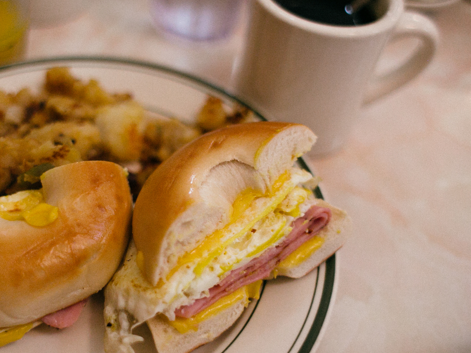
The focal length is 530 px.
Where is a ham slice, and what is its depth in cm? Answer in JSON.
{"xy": [262, 260], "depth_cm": 22.7}
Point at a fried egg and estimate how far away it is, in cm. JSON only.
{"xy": [203, 259], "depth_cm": 21.4}
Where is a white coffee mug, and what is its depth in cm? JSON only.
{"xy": [323, 51], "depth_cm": 24.9}
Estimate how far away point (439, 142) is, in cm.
32.4
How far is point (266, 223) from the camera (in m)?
0.230
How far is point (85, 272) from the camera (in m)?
0.210
